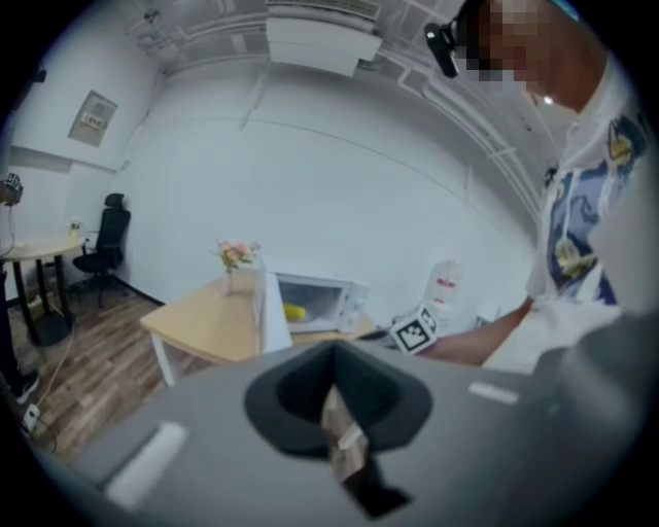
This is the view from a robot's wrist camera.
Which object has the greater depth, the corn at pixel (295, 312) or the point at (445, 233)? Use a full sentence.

Of the corn at pixel (295, 312) and the point at (445, 233), the one sitting further away is the point at (445, 233).

